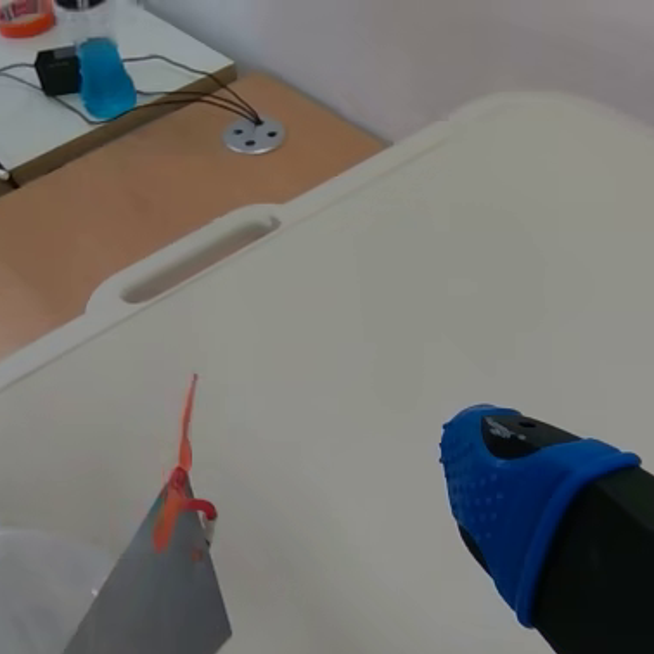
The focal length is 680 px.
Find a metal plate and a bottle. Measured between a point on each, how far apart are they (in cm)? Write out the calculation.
Metal plate: at (248, 137), depth ~ 80.9 cm
Bottle: at (94, 47), depth ~ 80.3 cm
Offset across the image ~ 21.3 cm
Depth offset = 80.9 - 80.3 = 0.6 cm
Straight-line distance = sqrt(offset across the image**2 + depth offset**2) = sqrt(21.3**2 + 0.6**2) = 21.3 cm
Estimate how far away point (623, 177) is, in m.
0.381
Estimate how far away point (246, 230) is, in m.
0.396
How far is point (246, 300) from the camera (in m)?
0.354
